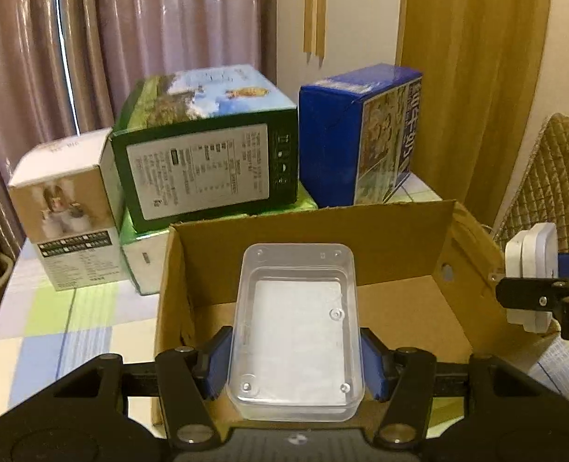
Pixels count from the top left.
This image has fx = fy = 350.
How far away from the viewer does point (x=64, y=160) sit? Answer in cm. 36 cm
Tell me the distance from the viewpoint to the open cardboard box at (x=404, y=225). Answer in cm. 40 cm
Estimate the distance between the camera and point (x=349, y=320). Answer in cm. 14 cm
What's the range from the camera to the white carton at (x=67, y=211)? Answer in cm. 37 cm
The checked tablecloth at (x=74, y=309) or the night light at (x=532, y=257): which one is nearer the camera? The night light
Tell which is farther away: the green carton at (x=204, y=165) or the blue carton at (x=362, y=137). The blue carton
